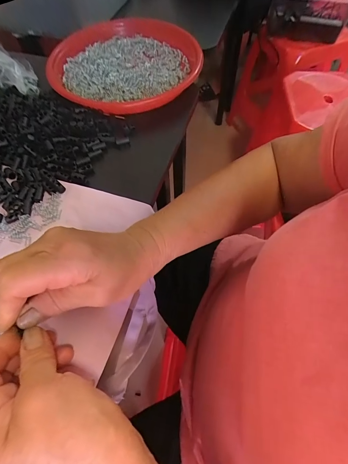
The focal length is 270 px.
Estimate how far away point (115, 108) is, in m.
0.407
